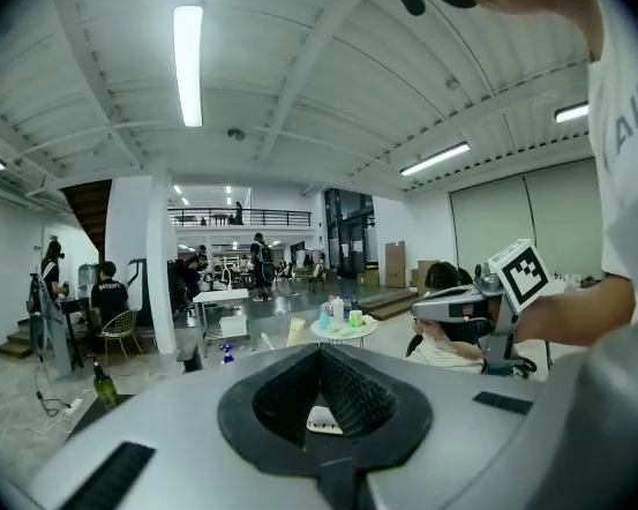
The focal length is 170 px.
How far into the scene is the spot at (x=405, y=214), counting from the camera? Somewhere near 439.3 cm.
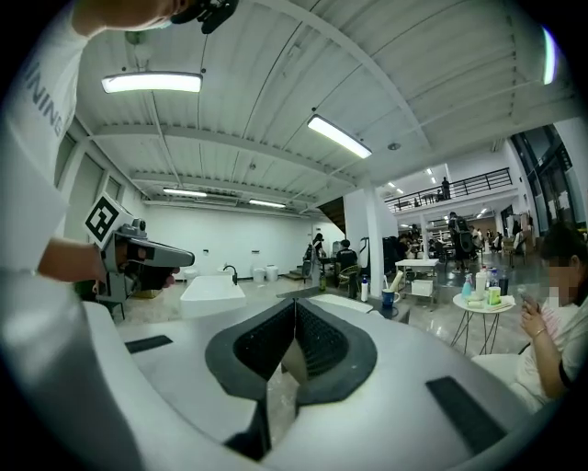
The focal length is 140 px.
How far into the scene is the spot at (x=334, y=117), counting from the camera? Somewhere near 158.5 cm.
